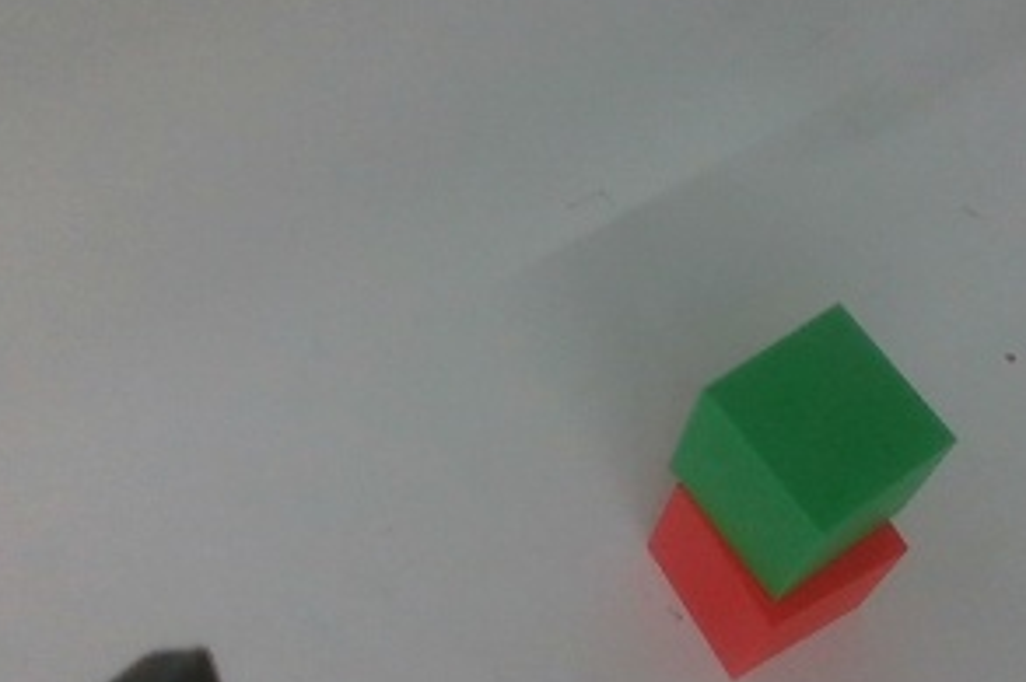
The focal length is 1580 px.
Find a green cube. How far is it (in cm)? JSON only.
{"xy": [817, 438], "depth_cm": 39.3}
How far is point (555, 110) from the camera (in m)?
0.598
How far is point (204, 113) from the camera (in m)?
0.573
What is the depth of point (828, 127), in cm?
61.2
